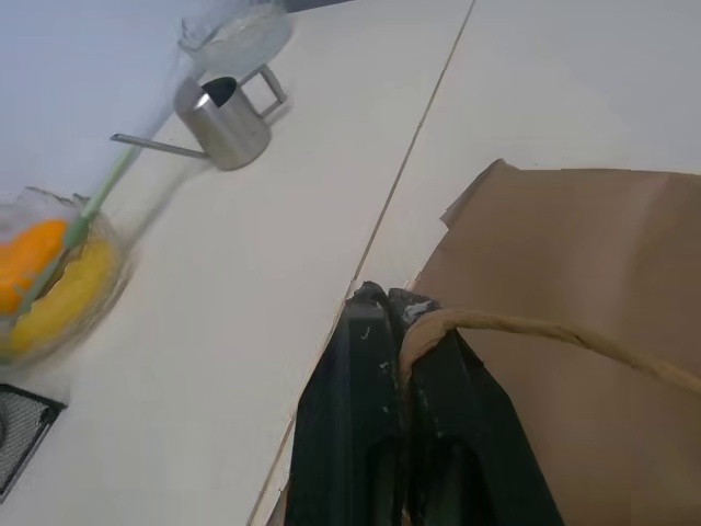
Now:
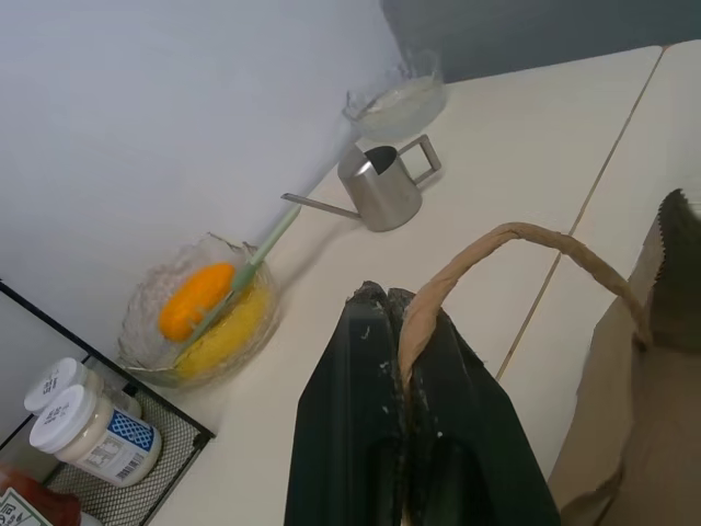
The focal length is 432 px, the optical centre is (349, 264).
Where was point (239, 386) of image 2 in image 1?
[90, 350]
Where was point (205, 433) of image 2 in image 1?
[54, 406]
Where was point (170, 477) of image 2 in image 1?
[16, 461]
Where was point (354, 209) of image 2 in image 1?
[199, 148]
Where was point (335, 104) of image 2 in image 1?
[171, 34]
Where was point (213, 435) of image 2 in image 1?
[64, 406]
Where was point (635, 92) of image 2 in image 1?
[462, 19]
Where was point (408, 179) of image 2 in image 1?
[252, 112]
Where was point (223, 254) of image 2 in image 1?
[52, 210]
